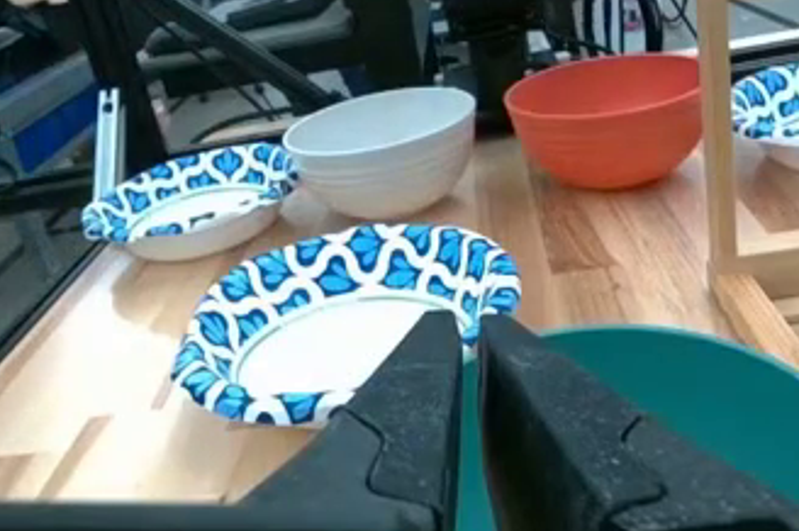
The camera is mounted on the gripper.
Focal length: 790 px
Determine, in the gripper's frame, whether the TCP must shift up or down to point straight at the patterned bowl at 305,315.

down

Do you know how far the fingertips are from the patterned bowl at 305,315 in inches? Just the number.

14.5

